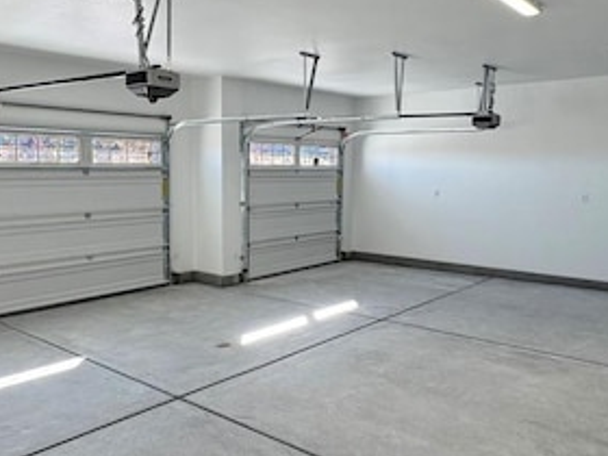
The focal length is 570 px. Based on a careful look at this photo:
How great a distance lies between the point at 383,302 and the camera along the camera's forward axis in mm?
6684

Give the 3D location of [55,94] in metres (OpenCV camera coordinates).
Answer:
(-2.62, -1.40, 5.83)

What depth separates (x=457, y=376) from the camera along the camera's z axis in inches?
171

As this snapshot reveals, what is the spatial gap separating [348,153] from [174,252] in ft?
12.4

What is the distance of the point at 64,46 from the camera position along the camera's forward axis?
5.35m

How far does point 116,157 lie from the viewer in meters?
6.62

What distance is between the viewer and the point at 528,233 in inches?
322

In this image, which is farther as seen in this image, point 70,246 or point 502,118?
point 502,118

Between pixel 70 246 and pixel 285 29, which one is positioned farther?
pixel 70 246

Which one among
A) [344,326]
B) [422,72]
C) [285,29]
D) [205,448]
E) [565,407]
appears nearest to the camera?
[205,448]

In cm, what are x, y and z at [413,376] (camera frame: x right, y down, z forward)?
(79, 110, 431)

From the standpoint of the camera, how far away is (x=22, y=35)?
488 centimetres

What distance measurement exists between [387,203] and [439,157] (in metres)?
1.11

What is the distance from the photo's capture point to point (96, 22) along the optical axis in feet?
14.5

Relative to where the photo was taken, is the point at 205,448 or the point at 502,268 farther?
the point at 502,268

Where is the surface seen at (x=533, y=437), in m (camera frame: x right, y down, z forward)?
(1.30, 1.21, 3.41)

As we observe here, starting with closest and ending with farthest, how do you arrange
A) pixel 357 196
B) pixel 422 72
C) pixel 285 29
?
pixel 285 29
pixel 422 72
pixel 357 196

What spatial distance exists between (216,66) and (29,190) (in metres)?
2.42

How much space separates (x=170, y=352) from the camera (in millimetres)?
4670

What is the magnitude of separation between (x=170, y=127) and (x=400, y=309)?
11.6 ft

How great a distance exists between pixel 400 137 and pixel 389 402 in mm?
6068

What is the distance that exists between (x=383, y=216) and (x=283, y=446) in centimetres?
664

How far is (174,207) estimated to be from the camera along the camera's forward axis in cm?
734
